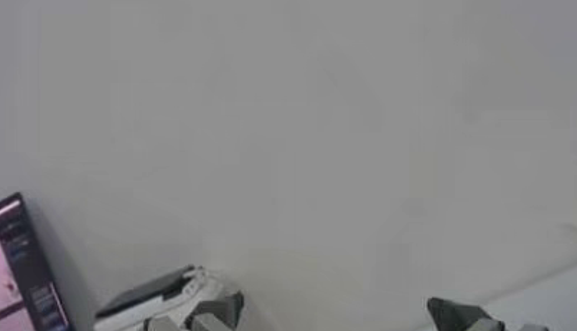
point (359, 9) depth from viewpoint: 62.1 centimetres
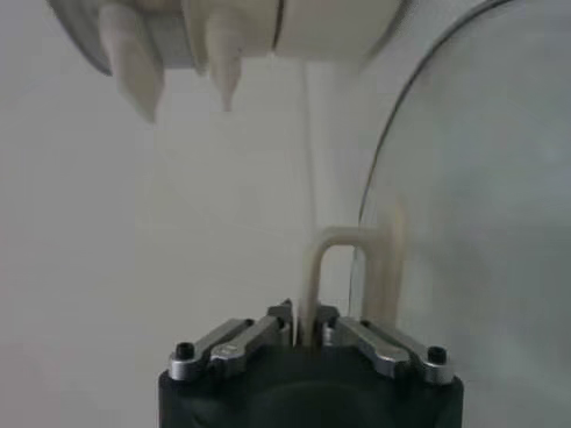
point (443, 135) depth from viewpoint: 22.8 centimetres
